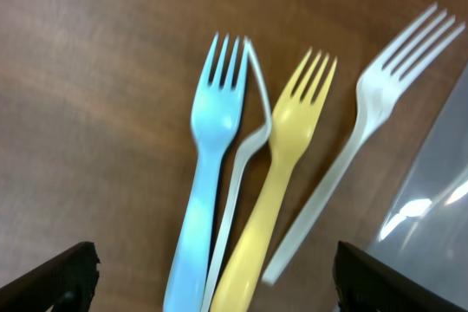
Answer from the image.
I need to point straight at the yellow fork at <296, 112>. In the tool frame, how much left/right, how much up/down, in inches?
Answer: right: 1.7 in / up: 1.1 in
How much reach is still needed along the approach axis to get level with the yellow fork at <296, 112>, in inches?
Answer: 3.0 in
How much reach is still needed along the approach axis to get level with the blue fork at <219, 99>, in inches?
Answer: 2.8 in
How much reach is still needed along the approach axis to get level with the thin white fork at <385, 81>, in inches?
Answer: 3.5 in
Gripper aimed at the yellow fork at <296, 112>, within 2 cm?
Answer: no
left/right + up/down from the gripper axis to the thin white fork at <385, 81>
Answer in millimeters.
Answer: right: 95 mm / up: 41 mm
